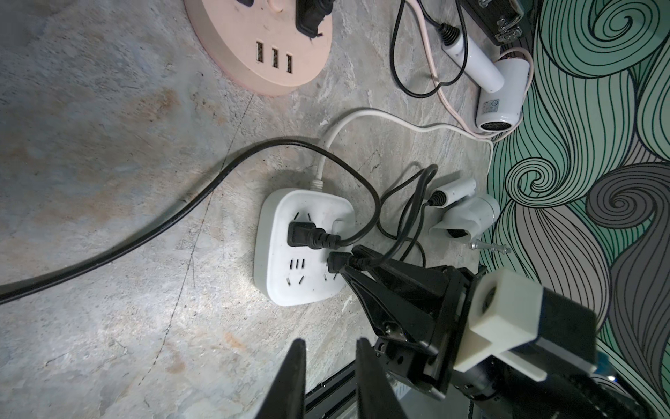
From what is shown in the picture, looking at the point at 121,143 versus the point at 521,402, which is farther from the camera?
the point at 521,402

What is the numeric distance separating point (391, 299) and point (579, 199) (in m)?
0.623

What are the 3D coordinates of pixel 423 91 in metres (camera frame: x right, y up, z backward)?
(0.143, 0.176, -0.361)

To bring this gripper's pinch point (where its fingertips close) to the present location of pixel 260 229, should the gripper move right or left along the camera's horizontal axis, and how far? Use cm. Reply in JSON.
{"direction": "left", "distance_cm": 6.1}

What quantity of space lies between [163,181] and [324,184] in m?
0.142

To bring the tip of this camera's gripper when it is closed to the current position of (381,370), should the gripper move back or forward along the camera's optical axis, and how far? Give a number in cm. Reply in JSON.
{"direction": "back", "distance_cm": 2.2}

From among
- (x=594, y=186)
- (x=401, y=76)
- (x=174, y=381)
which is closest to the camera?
(x=174, y=381)

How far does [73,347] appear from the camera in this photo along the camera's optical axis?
142 mm

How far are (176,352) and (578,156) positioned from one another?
788mm

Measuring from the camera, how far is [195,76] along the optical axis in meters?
0.167

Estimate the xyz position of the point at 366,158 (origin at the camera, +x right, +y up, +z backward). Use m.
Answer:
(0.046, 0.065, -0.295)

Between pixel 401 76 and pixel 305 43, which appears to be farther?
pixel 401 76

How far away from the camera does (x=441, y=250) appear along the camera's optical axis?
46.7 cm

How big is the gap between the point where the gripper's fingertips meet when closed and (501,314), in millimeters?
90

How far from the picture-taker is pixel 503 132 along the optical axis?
1.745 ft

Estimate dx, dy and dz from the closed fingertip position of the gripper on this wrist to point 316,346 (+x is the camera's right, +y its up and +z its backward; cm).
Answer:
(-1.6, -9.5, -17.9)

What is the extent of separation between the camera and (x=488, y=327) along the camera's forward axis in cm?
12.6

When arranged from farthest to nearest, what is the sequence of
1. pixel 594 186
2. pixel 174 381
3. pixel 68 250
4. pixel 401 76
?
pixel 594 186
pixel 401 76
pixel 174 381
pixel 68 250

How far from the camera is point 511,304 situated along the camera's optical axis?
12.0 centimetres

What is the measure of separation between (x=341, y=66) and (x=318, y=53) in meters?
0.063

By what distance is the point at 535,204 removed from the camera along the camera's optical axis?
1.915 ft

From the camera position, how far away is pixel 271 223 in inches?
7.48

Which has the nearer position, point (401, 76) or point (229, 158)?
point (229, 158)

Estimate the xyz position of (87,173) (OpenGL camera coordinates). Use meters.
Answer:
(-0.143, 0.023, -0.138)

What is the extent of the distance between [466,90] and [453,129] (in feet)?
0.302

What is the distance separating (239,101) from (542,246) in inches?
28.85

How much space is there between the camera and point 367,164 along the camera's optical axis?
0.971ft
